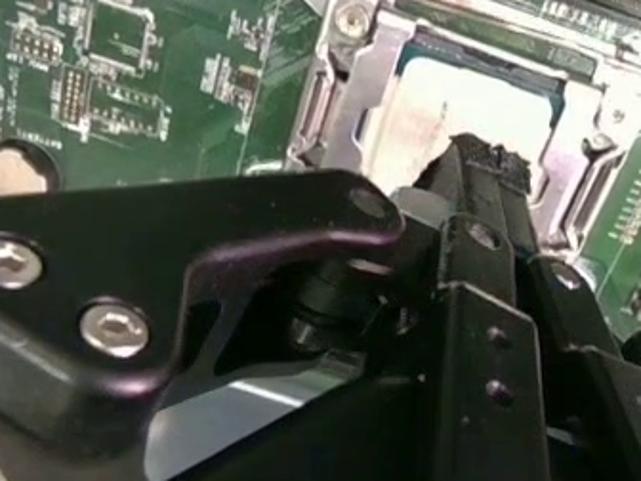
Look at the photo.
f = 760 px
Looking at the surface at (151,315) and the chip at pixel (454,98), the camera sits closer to the surface at (151,315).
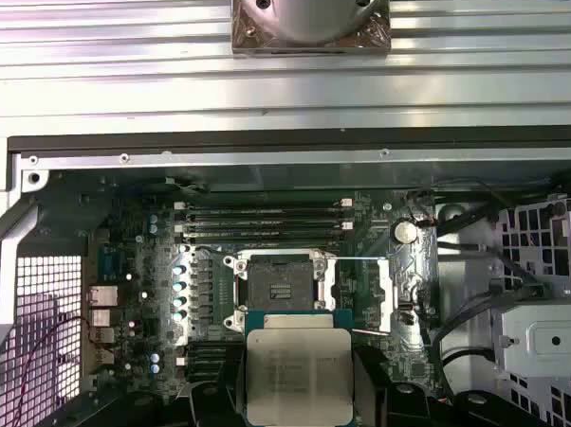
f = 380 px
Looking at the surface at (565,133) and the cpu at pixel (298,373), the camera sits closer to the cpu at pixel (298,373).
